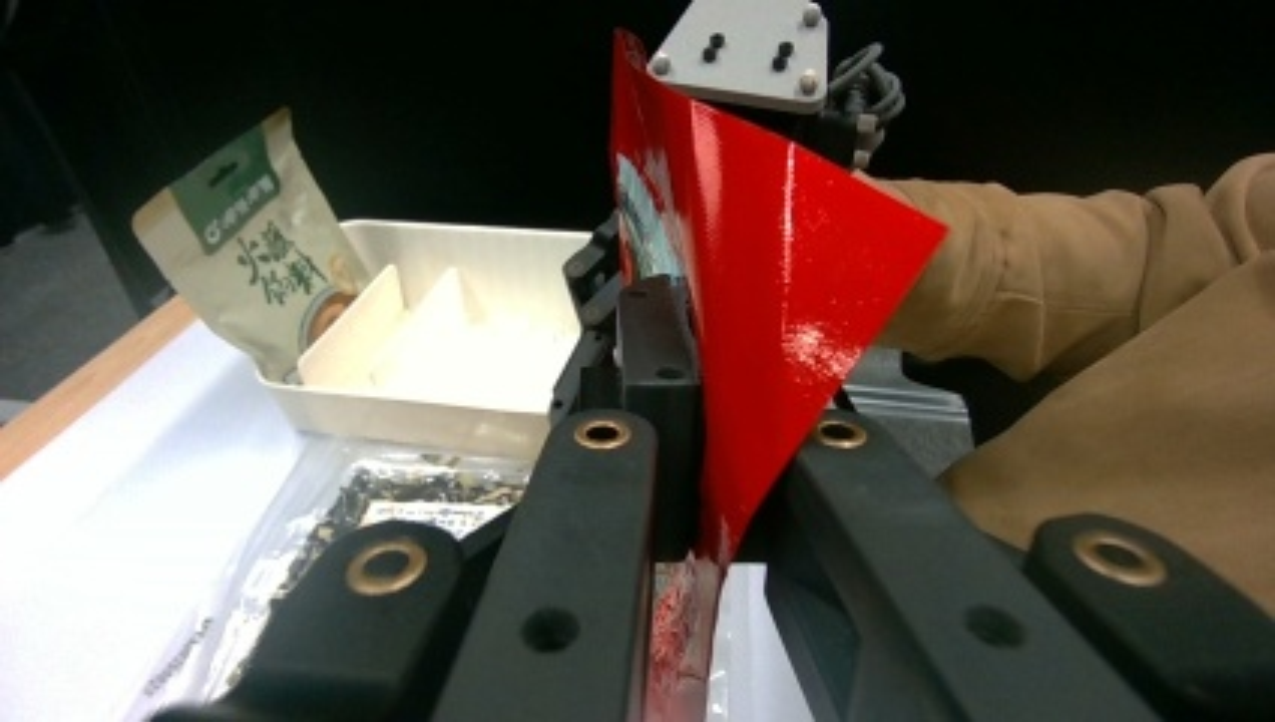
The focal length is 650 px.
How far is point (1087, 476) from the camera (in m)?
0.33
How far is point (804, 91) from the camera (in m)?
0.20
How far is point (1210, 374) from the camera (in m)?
0.29
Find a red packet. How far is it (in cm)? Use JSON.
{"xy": [798, 251], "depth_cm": 7.6}
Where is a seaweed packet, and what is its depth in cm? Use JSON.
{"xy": [236, 230], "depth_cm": 37.8}
